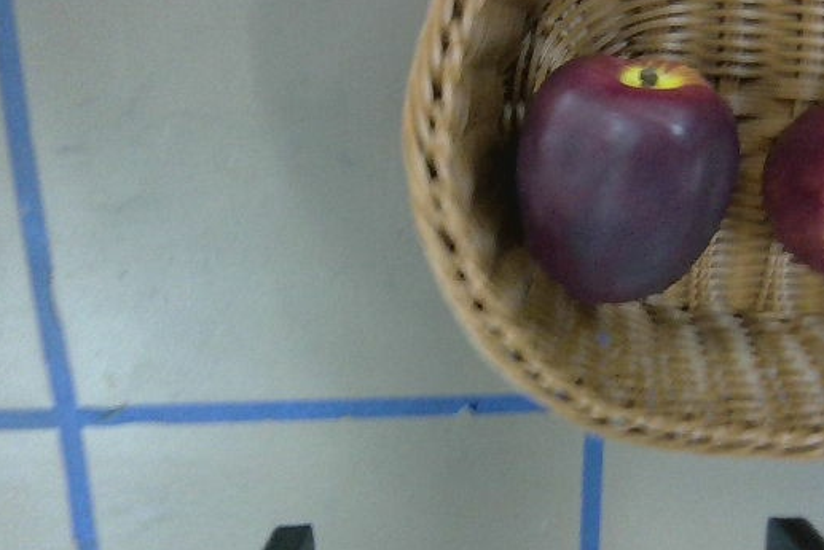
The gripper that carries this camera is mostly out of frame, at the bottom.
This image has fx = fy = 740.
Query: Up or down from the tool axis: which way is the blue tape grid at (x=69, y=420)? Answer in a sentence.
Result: In the tool frame, pointing straight at the blue tape grid at (x=69, y=420) requires the gripper to move down.
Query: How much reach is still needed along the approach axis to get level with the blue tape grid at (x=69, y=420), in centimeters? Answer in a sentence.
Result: Counting only the direction the gripper points, the blue tape grid at (x=69, y=420) is ahead of the jaw tips by 16.3 centimeters.
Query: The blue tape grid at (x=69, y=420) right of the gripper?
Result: no
